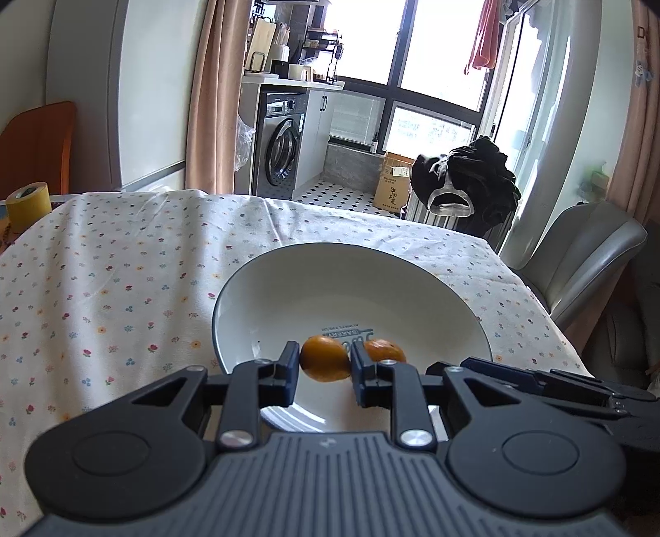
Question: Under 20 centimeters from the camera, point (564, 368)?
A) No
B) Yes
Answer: A

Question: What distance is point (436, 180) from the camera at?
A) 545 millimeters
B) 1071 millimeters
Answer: B

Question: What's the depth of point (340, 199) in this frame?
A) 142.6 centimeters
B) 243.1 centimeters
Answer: B

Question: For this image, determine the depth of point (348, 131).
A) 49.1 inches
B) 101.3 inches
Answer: B

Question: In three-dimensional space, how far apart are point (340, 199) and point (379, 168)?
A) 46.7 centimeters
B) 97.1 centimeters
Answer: A

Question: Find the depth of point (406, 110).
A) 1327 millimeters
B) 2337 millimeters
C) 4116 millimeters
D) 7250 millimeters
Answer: B

